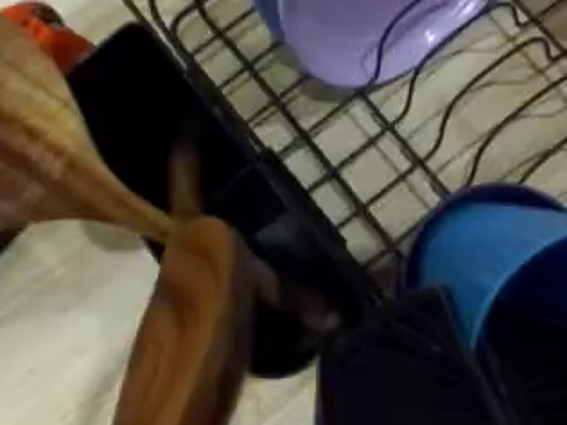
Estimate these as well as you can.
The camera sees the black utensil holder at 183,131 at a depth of 30.3 cm.
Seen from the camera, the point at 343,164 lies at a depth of 38.5 cm.
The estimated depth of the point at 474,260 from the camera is 20.8 cm.
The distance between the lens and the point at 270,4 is 32.0 cm.
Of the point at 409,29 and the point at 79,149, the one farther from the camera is the point at 409,29.
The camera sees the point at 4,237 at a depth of 37.6 cm.
